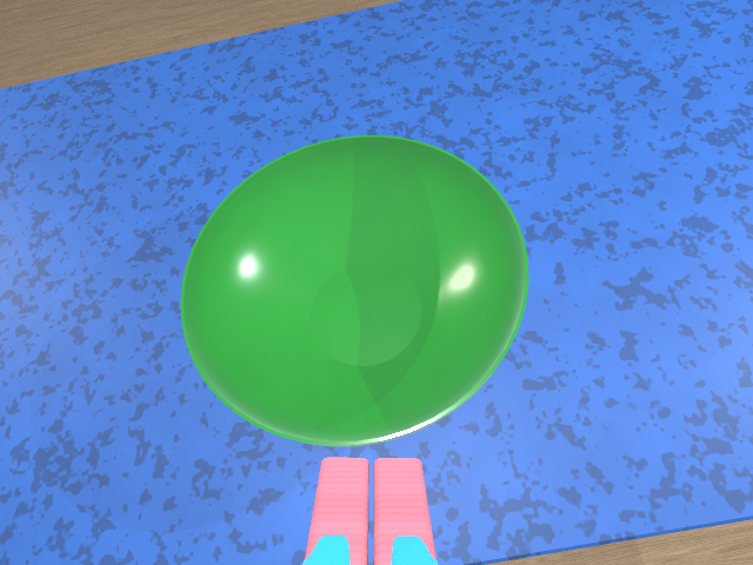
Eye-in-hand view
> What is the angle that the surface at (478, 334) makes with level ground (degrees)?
44 degrees
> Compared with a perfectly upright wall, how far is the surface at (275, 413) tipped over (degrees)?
35 degrees
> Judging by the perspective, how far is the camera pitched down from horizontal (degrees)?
61 degrees
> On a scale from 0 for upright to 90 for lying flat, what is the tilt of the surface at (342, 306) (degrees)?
90 degrees
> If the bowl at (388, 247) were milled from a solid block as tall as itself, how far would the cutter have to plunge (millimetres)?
75 millimeters
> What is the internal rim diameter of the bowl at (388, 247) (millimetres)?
226 millimeters
